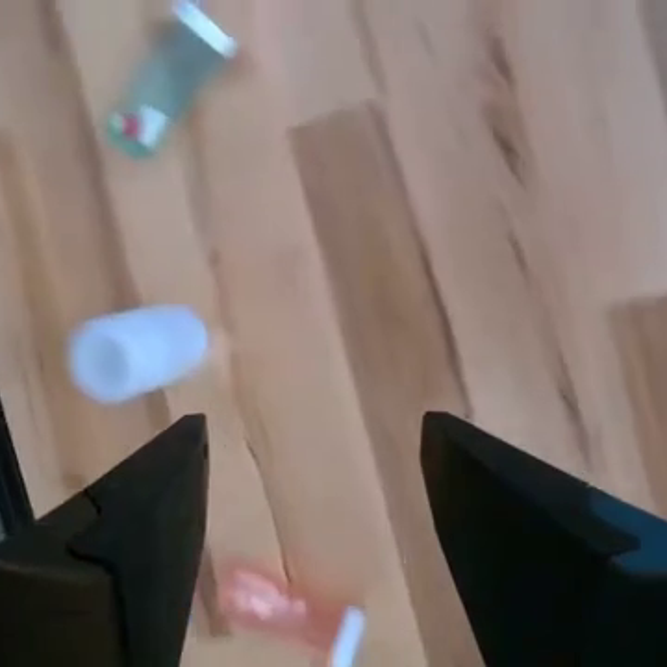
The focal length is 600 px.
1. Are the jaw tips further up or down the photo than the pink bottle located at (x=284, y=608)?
The jaw tips are further up in the photo.
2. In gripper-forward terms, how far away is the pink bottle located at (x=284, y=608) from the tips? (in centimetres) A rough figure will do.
The remaining forward travel before the fingers are even with the pink bottle located at (x=284, y=608) is 12 centimetres.
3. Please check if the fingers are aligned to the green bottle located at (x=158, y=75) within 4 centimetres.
No
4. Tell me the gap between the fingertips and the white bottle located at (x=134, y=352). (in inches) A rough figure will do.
Measured at the fingertips, my distance to the white bottle located at (x=134, y=352) is 5 inches.
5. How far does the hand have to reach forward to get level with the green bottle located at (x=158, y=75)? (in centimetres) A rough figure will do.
For the fingertips to be even with the green bottle located at (x=158, y=75), the arm must advance 18 centimetres.
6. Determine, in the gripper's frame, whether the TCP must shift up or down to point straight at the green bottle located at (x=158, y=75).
In gripper coordinates, the vertical direction toward the green bottle located at (x=158, y=75) is up.
